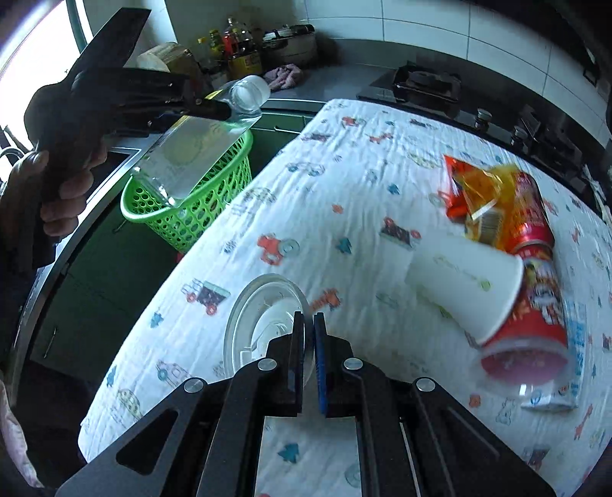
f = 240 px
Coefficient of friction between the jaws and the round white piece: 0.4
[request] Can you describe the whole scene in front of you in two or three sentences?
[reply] I'm in a kitchen, above a table covered with a white cloth printed with small vehicles and trees, and a round white piece is at my jaws. A white cup and some brightly coloured packaging lie on the right, while on the left a hand holds a black gripper with a clear container near a green basket. A dark counter with a stove and some bottles runs along the back.
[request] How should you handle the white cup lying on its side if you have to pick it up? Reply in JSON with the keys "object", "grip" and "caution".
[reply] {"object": "white cup", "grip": "close the jaws gently around its sides", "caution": "avoid squeezing hard, as it may crush, and don't knock the packaging beside it"}
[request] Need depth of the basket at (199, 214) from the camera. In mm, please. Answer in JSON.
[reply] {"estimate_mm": 324}
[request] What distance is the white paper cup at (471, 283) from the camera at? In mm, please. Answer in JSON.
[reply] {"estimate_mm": 130}
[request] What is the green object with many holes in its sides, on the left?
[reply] A plastic basket.
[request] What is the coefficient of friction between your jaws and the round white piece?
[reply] The coefficient of friction is 0.4.
